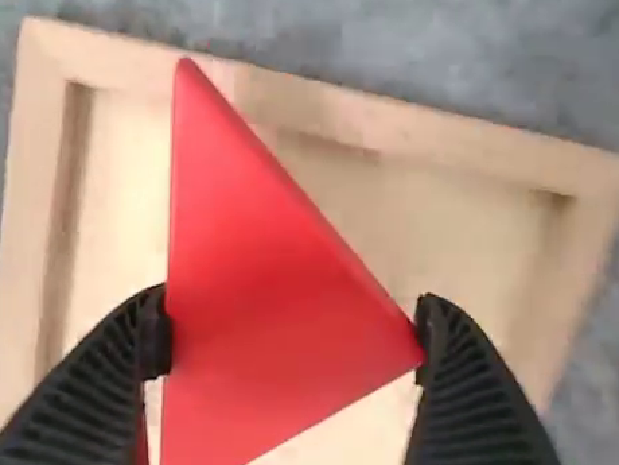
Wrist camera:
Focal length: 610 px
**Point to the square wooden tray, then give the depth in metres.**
[385, 123], 0.13m

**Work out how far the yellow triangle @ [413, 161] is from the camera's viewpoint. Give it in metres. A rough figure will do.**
I can't tell, because I don't see any yellow triangle.

